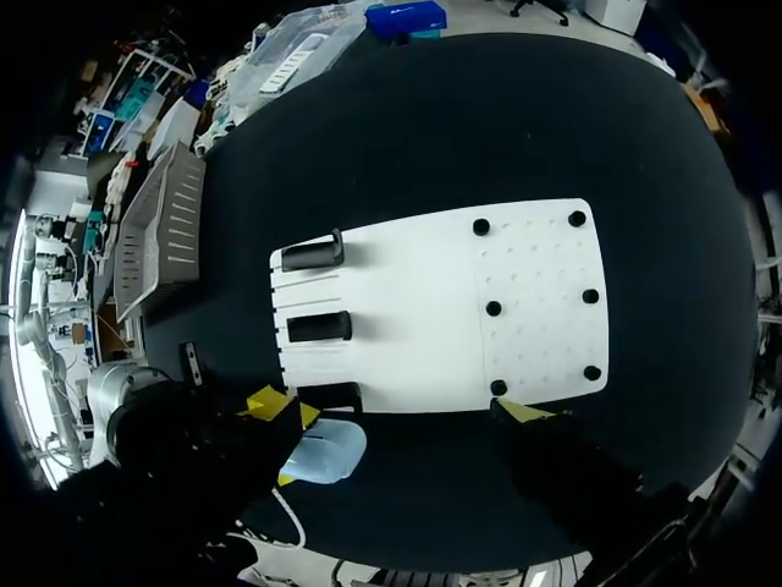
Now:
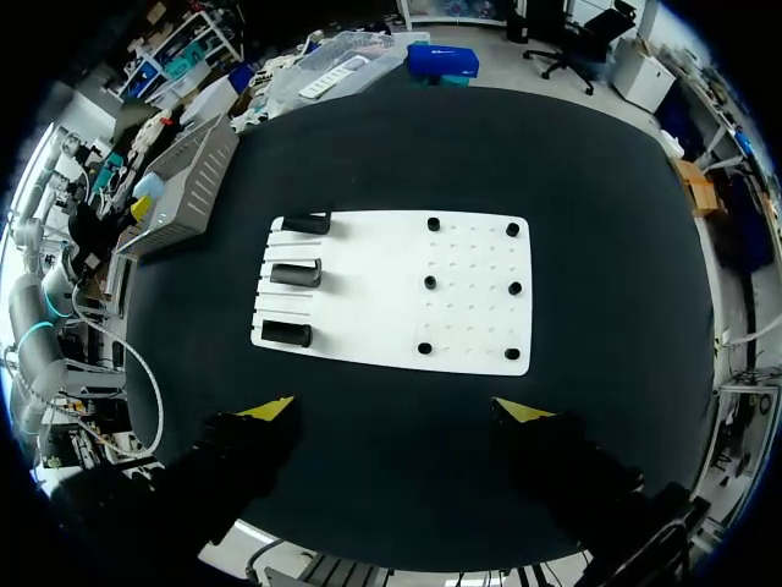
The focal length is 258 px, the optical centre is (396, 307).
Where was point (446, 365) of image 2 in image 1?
[522, 398]
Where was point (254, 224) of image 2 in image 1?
[251, 262]
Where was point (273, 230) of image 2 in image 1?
[273, 268]
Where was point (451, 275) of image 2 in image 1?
[515, 291]
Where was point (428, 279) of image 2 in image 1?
[490, 305]
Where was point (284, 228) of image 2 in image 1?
[285, 265]
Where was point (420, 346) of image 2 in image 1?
[493, 385]
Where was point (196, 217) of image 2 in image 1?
[182, 268]
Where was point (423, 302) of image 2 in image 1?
[488, 333]
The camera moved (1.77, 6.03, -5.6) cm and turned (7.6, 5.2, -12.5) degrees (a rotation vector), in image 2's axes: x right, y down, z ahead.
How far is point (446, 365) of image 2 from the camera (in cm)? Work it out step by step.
Match in image 1: (522, 398)
Lens distortion: too large to triangulate
Depth by eye ~ 22.7 cm
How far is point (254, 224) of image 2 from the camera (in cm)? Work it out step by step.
Match in image 1: (251, 262)
Lens distortion: too large to triangulate
Depth by eye ~ 30.6 cm
